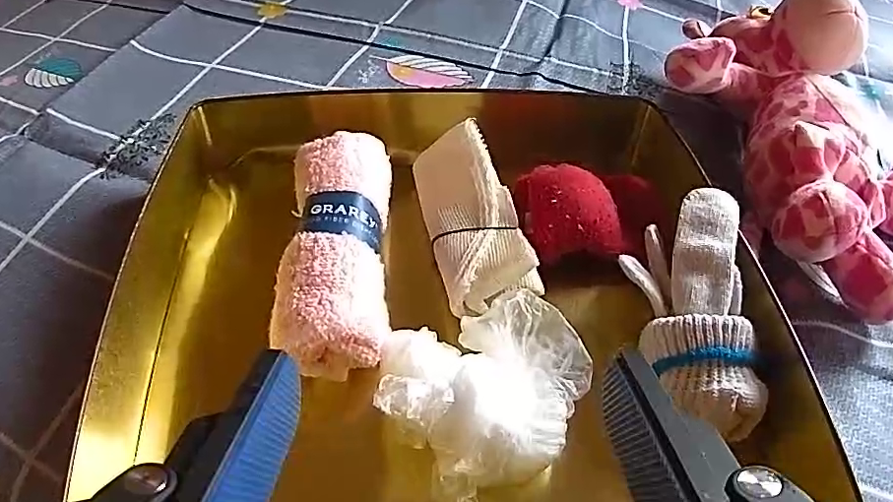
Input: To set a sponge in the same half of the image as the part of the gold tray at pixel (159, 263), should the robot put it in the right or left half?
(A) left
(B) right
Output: (A) left
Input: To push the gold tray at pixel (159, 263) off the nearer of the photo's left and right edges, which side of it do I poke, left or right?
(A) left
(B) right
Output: (B) right
